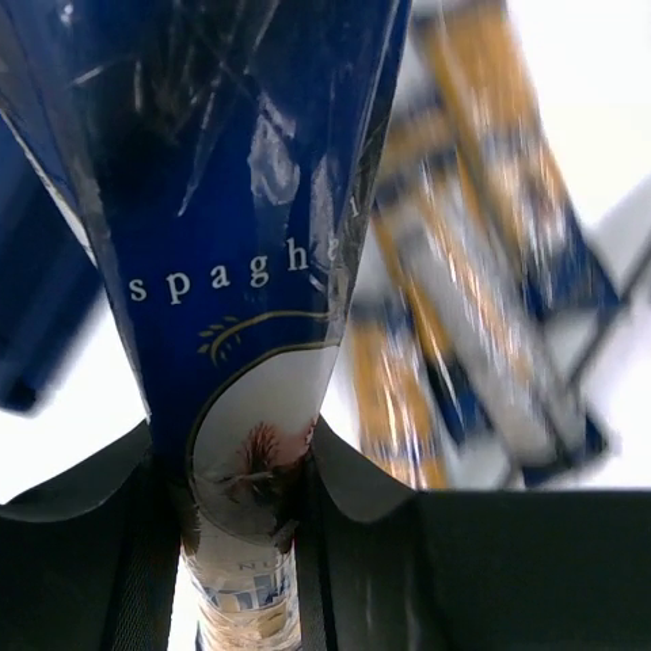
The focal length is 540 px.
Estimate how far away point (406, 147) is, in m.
0.406
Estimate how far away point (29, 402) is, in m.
0.462
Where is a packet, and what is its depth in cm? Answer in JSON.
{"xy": [468, 46], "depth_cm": 39.8}
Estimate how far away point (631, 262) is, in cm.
43.2
